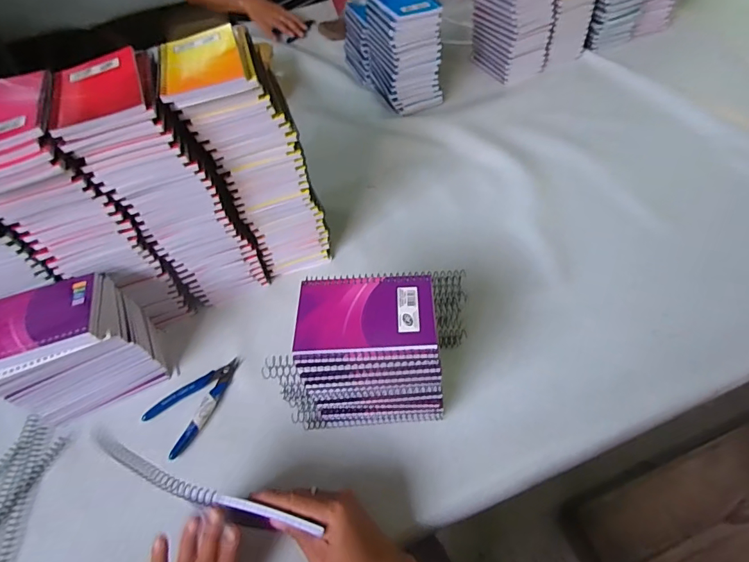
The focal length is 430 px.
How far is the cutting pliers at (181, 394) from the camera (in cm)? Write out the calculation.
Edge pixels: (146, 421), (235, 357)
Real span across the view ≈ 13.0 cm
Span in the image = √((235 - 146)² + (421 - 357)²) = 110 px
Distance = focal length × real span / span in the image = 430 × 13.0 / 110 = 50.8 cm
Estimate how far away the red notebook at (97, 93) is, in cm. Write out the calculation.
Edge pixels: (50, 115), (141, 81)
Real span across the view ≈ 9.4 cm
Span in the image = √((141 - 50)² + (115 - 81)²) = 97 px
Distance = focal length × real span / span in the image = 430 × 9.4 / 97 = 41.7 cm
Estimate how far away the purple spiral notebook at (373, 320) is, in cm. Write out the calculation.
Edge pixels: (296, 317), (434, 311)
Real span across the view ≈ 13.1 cm
Span in the image = √((434 - 296)² + (317 - 311)²) = 138 px
Distance = focal length × real span / span in the image = 430 × 13.1 / 138 = 40.8 cm
